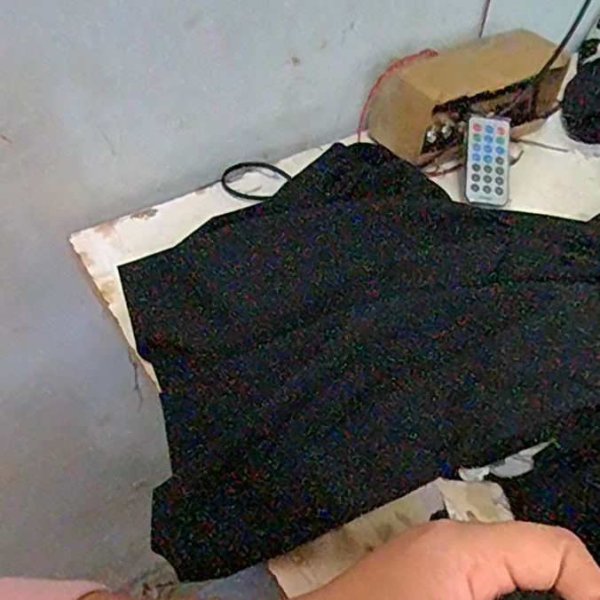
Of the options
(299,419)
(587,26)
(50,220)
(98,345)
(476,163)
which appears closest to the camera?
(299,419)

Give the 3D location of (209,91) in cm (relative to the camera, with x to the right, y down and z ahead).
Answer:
(-7.4, -17.0, 46.3)

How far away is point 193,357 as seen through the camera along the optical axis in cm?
36.3

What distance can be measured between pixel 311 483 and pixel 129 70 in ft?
1.022

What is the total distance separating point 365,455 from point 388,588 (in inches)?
6.34

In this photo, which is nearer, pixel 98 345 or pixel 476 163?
pixel 476 163

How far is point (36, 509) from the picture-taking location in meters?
0.635

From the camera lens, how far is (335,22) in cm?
47.8

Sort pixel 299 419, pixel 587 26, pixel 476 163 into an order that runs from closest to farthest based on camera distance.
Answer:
pixel 299 419, pixel 476 163, pixel 587 26

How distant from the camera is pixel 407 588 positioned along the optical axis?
18.1cm

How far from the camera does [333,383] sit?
36.4cm

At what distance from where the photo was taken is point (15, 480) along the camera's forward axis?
0.608 meters

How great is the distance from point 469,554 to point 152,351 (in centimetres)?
24.3

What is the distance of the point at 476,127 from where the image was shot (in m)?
0.521

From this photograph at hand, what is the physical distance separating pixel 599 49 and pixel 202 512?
0.688 meters

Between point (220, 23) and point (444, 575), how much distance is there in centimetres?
40.4

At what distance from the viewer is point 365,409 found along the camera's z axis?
1.180 ft

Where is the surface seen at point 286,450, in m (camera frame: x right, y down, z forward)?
(-0.008, 0.091, 0.343)

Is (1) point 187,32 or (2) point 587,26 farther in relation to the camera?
(2) point 587,26

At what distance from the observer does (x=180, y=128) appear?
0.468 meters

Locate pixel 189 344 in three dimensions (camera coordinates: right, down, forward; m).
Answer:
(-0.071, 0.029, 0.366)

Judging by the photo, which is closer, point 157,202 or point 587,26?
point 157,202

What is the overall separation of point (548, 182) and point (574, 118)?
0.381ft
